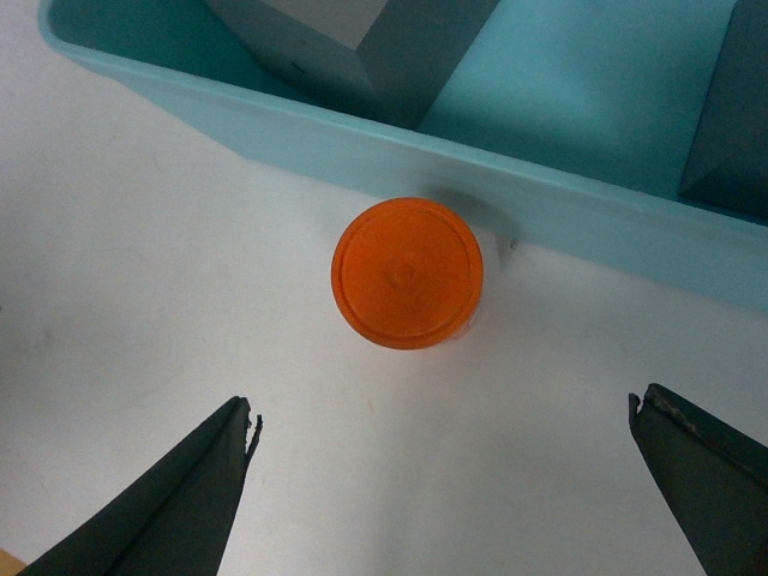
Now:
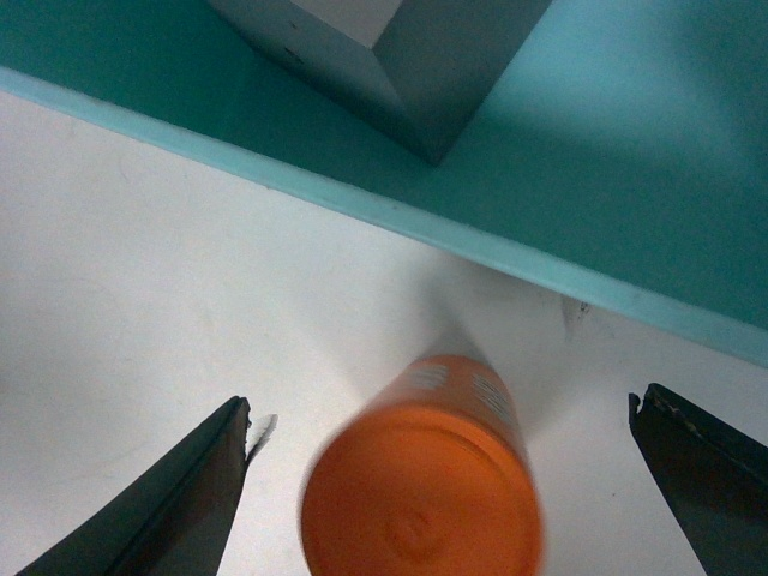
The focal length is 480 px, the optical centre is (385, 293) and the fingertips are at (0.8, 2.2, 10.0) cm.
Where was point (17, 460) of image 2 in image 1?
[64, 399]
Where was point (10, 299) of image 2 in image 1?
[60, 267]
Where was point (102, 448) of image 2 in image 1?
[139, 381]
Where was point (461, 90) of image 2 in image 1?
[419, 88]
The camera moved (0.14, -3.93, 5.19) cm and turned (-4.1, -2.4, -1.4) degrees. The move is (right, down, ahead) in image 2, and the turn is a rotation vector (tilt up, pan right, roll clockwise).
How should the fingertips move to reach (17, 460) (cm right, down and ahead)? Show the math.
Match in image 1: (64, 399)
Lens distortion: small
With the camera's turn undone = (64, 399) rotated by (4.1, 2.4, 1.4) degrees = (94, 354)
Shift in y = 354 − 460 = -106 px
Pixels from centre = 354 − 293 = 61 px
Depth = (focal length × move down − pixels from centre × move ahead) / shift = (480 × (-3.93) − 61 × 5.19) / (-106) = (-1886.4 − 316.59) / (-106) = -2202.99 / (-106) = 20.8 cm
Right of the camera ≈ -16.2 cm
Down from the camera ≈ 7.3 cm
Offset = (right, down, depth) − fingertips = (-16.2, 7.3, 20.8) − (0.8, 2.2, 10.0) = (-17.0, 5.1, 10.8) cm
Between the fingers? no
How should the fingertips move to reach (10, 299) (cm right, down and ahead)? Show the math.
Match in image 1: (60, 267)
Lens distortion: small
With the camera's turn undone = (60, 267) rotated by (4.1, 2.4, 1.4) degrees = (88, 226)
Shift in x = 88 − 10 = 78 px
Pixels from centre = 88 − 385 = -297 px
Depth = (focal length × move right − pixels from centre × move ahead) / shift = (480 × 0.14 − (-297) × 5.19) / 78 = (67.2 − (-1541.43)) / 78 = 1608.63 / 78 = 20.6 cm
Right of the camera ≈ -16.3 cm
Down from the camera ≈ 0.2 cm
Offset = (right, down, depth) − fingertips = (-16.3, 0.2, 20.6) − (0.8, 2.2, 10.0) = (-17.1, -2.0, 10.6) cm
Between the fingers? no
